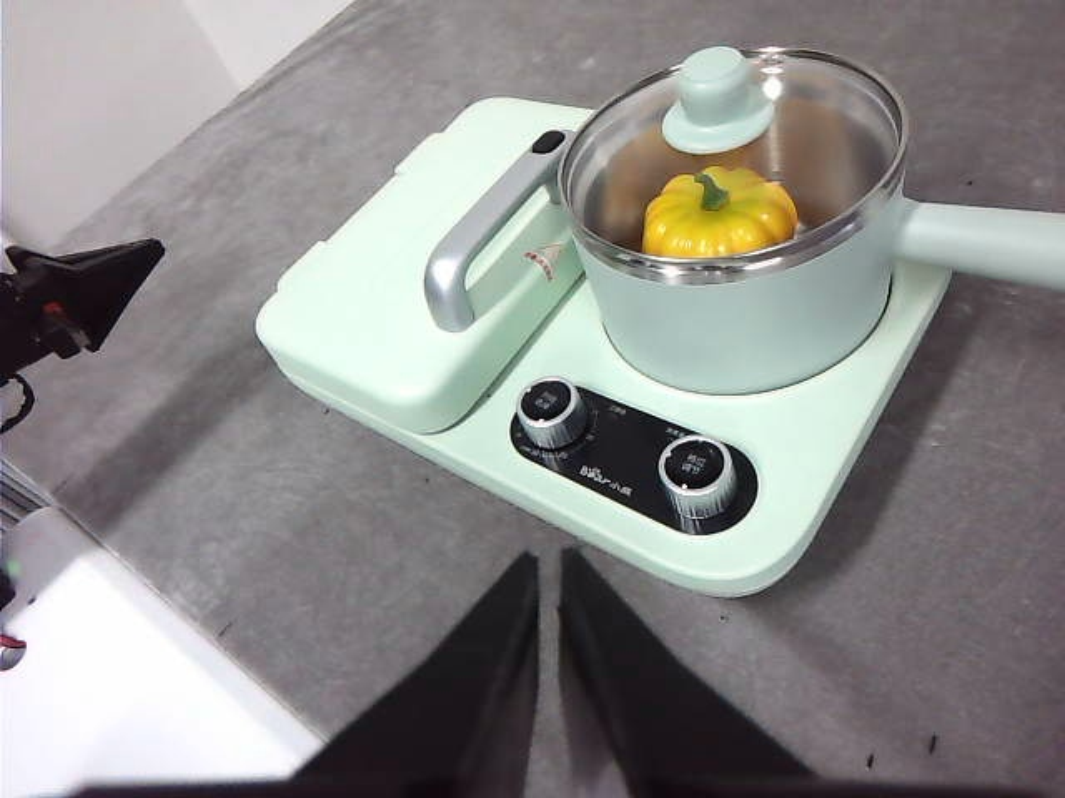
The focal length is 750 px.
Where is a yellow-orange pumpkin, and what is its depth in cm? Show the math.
Position in the image: (719, 215)
Edge pixels: (644, 216), (793, 206)
Size in pixels = √((793 − 644)² + (216 − 206)²) = 149 px
Real size ≈ 7.5 cm
Distance = focal length × real size / size in pixels = 750 × 7.5 / 149 = 37.8 cm
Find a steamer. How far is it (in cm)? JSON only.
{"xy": [749, 306], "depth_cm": 32.4}
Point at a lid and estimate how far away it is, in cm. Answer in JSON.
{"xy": [733, 135], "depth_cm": 32.7}
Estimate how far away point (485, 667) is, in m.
0.084
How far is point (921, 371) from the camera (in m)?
0.415
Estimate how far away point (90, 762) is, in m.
0.411
